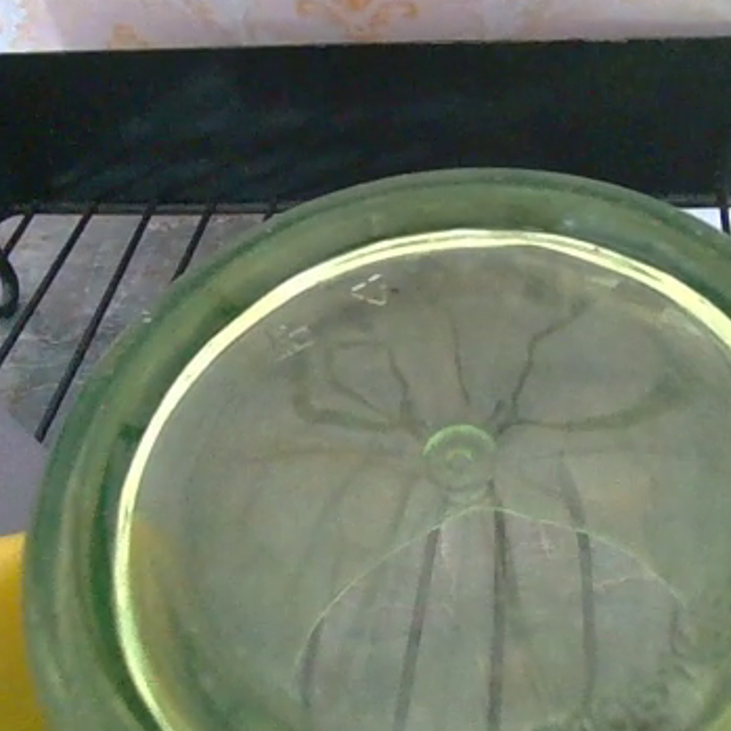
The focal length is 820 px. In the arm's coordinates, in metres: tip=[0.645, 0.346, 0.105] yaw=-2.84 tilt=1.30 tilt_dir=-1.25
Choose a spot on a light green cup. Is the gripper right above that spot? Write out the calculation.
Light green cup: pixel (468, 484)
Going straight down, the gripper lands at: (489, 575)
Offset right in the picture ≈ 0.000 m
Offset up in the picture ≈ -0.003 m
Picture right, in the arm's axes = (cos(yaw), sin(yaw)) = (cos(-2.84), sin(-2.84)) = (-0.955, -0.297)
Picture up, in the arm's axes = (-sin(yaw), cos(yaw)) = (0.297, -0.955)
Move = offset right * picture right + offset up * picture up = 0.000 * (-0.955, -0.297) + (-0.003) * (0.297, -0.955) = (-0.001, 0.003) m
Target = tip + move = (0.645, 0.346) + (-0.001, 0.003) = (0.644, 0.349) m
Length of the move = sqrt((-0.001)^2 + 0.003^2) = 0.003 m
Lined up (within 0.02 m)? 0.003 < 0.02, so yes
